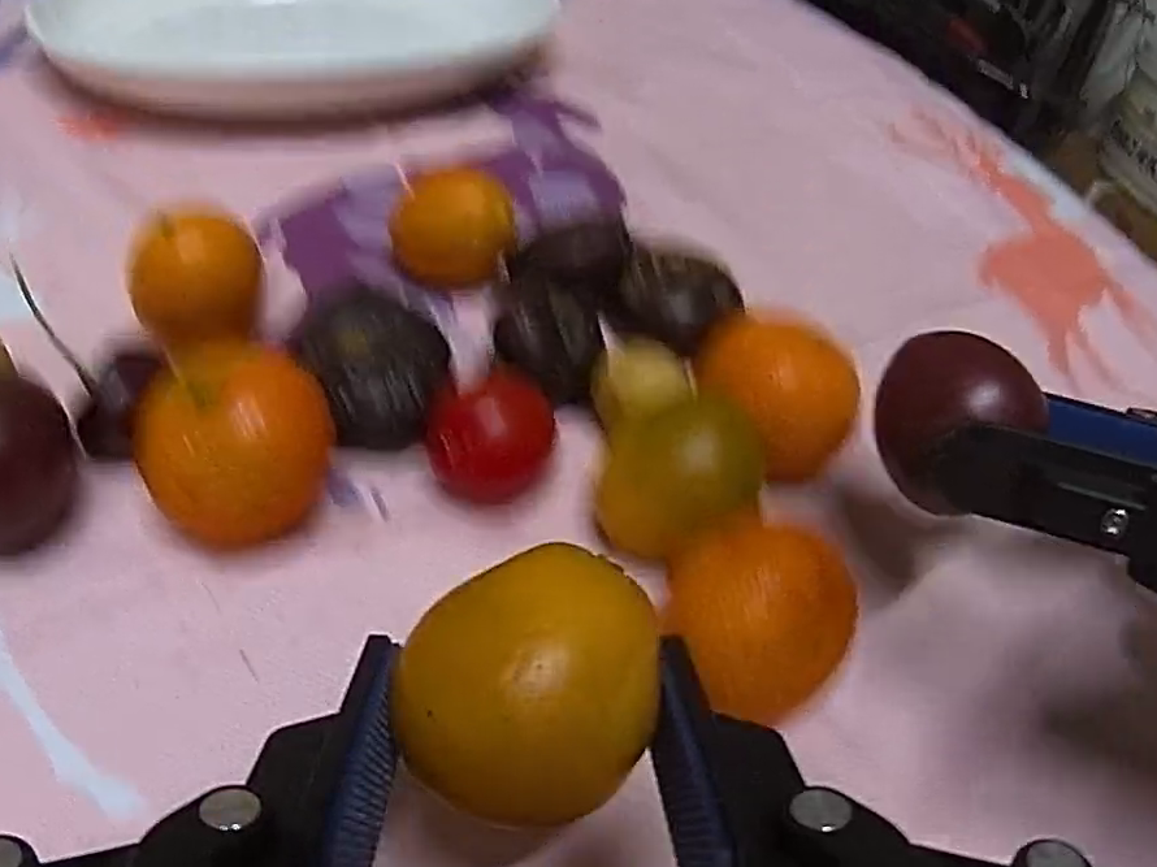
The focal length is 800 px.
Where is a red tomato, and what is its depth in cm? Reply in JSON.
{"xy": [489, 434], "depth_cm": 17.3}
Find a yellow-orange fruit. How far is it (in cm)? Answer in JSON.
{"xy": [528, 681], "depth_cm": 9.7}
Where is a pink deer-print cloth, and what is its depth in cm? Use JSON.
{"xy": [794, 129], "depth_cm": 35.6}
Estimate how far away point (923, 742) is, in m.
0.160
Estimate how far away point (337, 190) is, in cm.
25.6
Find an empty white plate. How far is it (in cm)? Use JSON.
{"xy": [294, 12], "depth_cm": 35.1}
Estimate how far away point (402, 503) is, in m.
0.183
